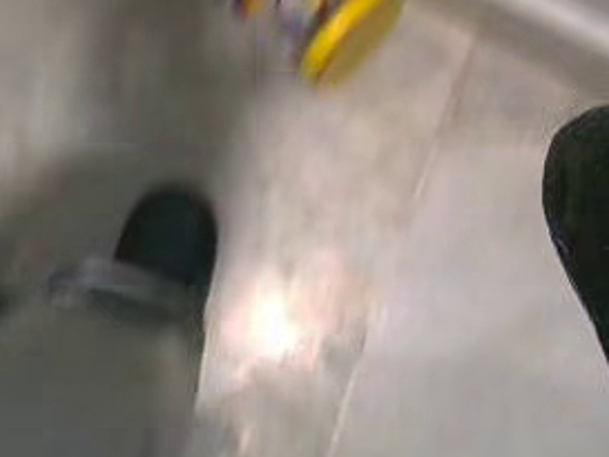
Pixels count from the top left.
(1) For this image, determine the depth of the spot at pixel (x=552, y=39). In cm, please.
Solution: About 60.2 centimetres.
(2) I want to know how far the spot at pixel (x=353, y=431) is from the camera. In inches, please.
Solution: About 26.0 inches.
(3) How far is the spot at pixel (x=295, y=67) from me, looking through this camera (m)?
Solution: About 0.644 metres.
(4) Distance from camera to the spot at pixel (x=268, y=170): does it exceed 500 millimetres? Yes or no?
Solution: Yes.
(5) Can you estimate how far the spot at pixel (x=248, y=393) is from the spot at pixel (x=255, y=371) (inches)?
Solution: About 0.6 inches.
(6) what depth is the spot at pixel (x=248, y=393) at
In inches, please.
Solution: About 25.7 inches.
